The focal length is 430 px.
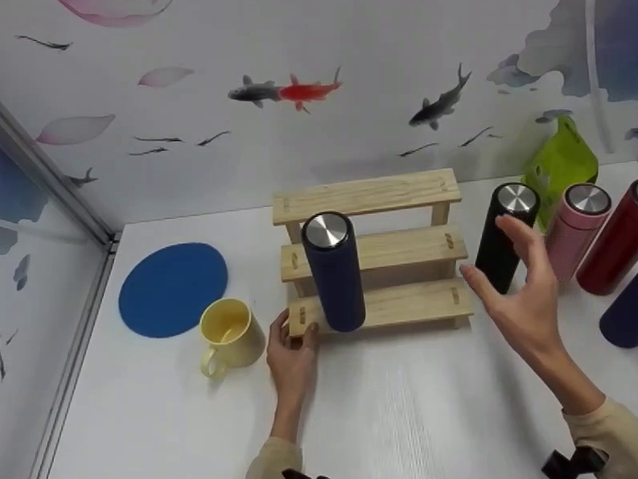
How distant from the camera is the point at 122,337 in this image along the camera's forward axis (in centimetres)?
79.2

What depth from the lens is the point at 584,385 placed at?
396 mm

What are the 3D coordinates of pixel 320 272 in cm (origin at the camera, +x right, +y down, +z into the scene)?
(0.3, 4.3, 55.8)

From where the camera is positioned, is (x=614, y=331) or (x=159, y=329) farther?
(x=159, y=329)

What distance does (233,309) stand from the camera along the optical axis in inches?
26.96

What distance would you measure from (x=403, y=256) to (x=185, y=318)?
16.39 inches

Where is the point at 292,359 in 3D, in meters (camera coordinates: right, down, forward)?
(-0.038, 0.174, 0.622)

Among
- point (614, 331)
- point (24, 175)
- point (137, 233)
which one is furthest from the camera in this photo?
point (137, 233)

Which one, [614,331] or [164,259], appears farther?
[164,259]

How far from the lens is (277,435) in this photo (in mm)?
565

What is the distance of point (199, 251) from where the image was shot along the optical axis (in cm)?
88.4

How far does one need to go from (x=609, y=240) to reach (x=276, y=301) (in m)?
0.555

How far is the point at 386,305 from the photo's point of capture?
0.691 metres

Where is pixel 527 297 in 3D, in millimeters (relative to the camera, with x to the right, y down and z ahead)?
(207, 58, 411)

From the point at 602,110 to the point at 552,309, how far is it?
56.0cm

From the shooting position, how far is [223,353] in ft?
2.311

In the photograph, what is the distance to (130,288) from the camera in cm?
84.9

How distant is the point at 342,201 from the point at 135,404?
45.6cm

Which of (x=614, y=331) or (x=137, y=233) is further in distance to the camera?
(x=137, y=233)

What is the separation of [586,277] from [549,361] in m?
0.379

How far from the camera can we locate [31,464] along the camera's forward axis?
73.3 cm

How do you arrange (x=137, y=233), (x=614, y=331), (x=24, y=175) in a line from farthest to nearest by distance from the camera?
(x=137, y=233) → (x=24, y=175) → (x=614, y=331)

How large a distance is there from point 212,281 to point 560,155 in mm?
688
